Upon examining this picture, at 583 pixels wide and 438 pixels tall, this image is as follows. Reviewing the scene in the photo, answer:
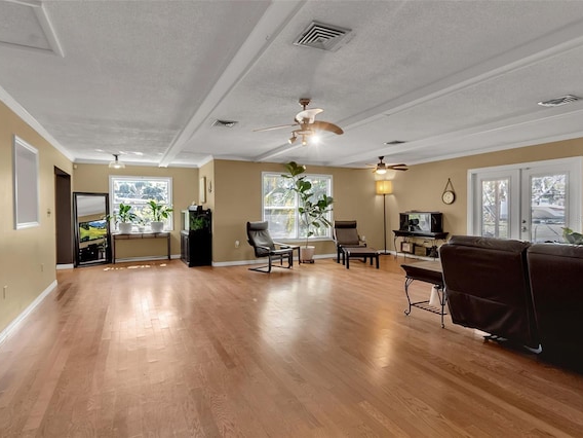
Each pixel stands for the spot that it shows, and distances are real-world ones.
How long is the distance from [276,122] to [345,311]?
2568mm

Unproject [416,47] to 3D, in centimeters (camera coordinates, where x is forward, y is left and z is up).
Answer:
(254, -92, 127)

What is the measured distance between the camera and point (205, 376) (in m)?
2.48

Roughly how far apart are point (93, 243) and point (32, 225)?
11.7 ft

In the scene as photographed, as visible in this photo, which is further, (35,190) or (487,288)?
(35,190)

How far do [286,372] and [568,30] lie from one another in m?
3.10

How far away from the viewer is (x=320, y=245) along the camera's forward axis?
8662 millimetres

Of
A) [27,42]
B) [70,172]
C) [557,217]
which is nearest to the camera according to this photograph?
[27,42]

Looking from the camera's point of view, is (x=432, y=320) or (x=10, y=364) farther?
(x=432, y=320)

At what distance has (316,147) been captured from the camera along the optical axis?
643 centimetres

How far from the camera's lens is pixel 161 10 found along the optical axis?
203cm

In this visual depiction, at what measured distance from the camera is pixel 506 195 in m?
6.56

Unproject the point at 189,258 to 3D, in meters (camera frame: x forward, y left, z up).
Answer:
(7.26, 2.21, -0.85)

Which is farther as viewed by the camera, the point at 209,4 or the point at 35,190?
the point at 35,190

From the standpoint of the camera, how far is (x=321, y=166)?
857cm

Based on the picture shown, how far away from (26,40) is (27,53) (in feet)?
0.82

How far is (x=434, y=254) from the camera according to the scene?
7.63 m

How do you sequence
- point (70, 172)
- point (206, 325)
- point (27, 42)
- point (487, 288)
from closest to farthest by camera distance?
point (27, 42) → point (487, 288) → point (206, 325) → point (70, 172)

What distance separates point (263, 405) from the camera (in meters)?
2.13

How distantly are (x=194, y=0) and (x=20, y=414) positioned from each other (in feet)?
8.70

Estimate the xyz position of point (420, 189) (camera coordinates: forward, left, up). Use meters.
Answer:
(8.35, -3.13, 0.71)

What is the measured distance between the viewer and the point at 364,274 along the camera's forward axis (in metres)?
6.46

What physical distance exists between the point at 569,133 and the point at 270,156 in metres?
5.07
